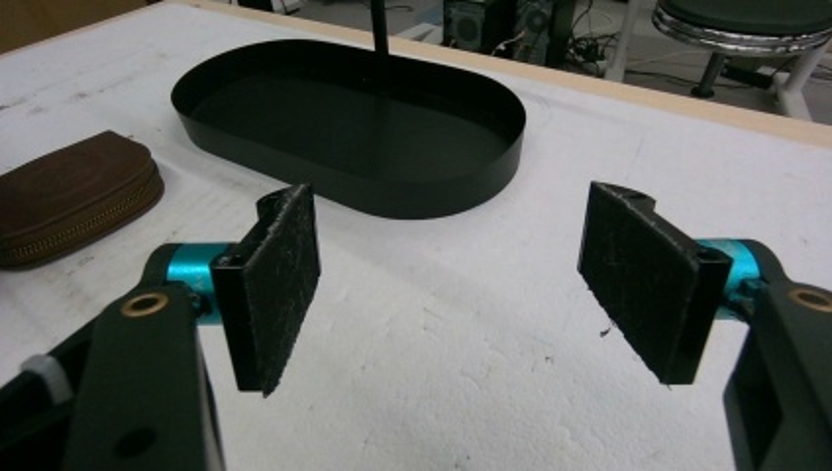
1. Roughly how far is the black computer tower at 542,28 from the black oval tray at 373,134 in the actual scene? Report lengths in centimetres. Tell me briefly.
Looks like 150.0 centimetres.
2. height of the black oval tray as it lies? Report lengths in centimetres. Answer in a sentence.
I'd say 2.9 centimetres.
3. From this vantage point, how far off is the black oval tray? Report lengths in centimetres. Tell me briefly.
Roughly 33.8 centimetres.
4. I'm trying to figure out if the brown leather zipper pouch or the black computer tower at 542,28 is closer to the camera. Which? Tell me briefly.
The brown leather zipper pouch.
